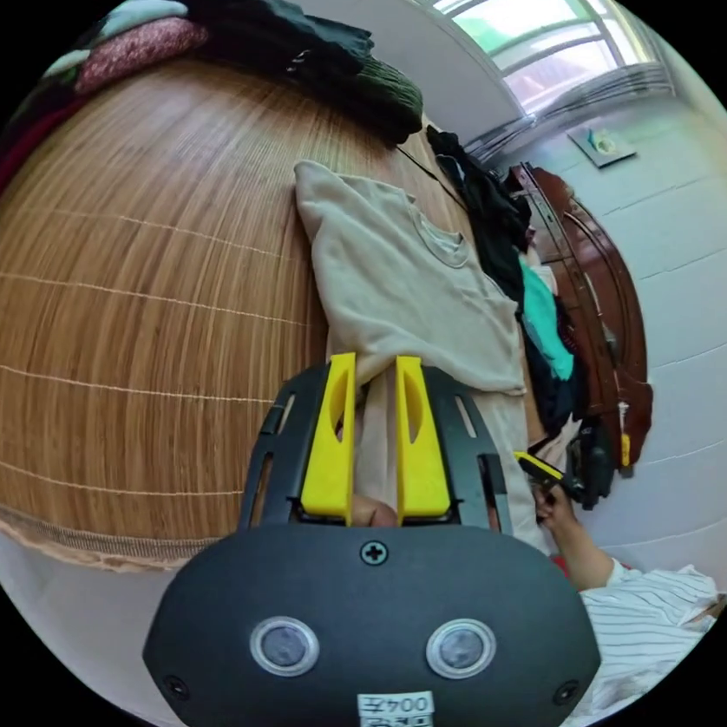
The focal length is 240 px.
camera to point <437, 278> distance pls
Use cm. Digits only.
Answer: 82.4
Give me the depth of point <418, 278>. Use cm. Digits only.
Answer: 73.9
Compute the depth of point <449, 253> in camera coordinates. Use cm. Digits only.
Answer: 101.3
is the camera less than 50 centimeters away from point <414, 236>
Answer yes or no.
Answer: no
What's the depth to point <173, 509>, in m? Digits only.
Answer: 0.277
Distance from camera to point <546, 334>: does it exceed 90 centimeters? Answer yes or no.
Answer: yes
